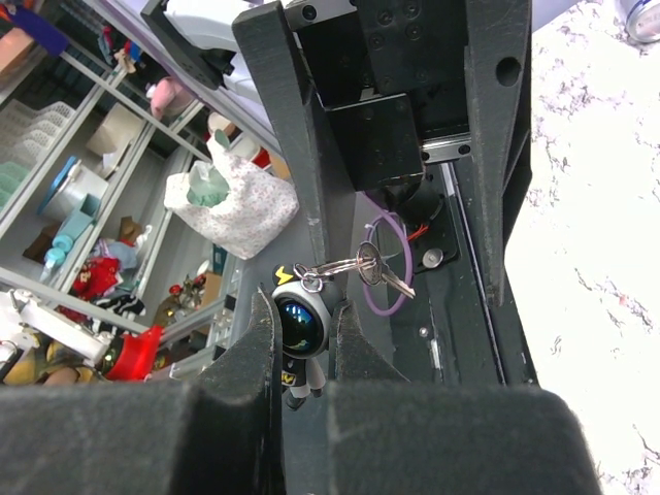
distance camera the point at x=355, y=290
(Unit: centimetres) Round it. 61 centimetres from the camera.
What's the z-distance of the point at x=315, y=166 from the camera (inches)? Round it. Somewhere near 6 inches.
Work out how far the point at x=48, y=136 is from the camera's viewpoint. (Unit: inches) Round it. Looks like 83 inches.
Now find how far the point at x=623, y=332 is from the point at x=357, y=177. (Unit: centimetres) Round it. approx 30 centimetres
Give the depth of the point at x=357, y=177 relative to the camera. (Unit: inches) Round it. The depth is 8 inches.
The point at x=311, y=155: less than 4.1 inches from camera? No.
